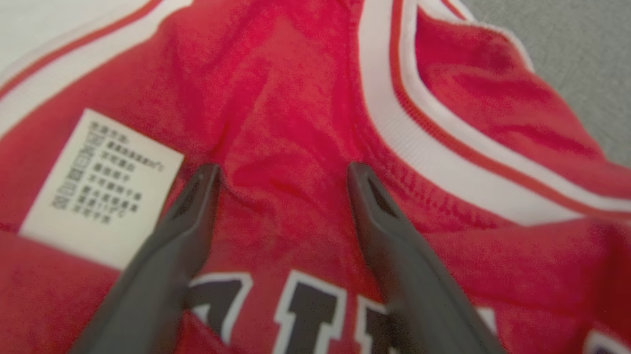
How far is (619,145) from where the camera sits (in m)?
0.13

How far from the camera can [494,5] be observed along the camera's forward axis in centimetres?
14.5

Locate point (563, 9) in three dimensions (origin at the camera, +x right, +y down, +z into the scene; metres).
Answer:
(0.113, -0.076, 0.150)

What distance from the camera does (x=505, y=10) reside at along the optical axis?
14.5 centimetres

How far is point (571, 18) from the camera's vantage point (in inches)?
5.85

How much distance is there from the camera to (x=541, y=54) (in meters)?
0.14

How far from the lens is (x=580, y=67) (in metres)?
0.14

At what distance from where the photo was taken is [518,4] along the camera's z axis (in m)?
0.15

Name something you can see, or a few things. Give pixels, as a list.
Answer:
- white tag (104, 188)

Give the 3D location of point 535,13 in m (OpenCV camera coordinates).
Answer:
(0.097, -0.072, 0.146)

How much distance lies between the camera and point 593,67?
0.14 m
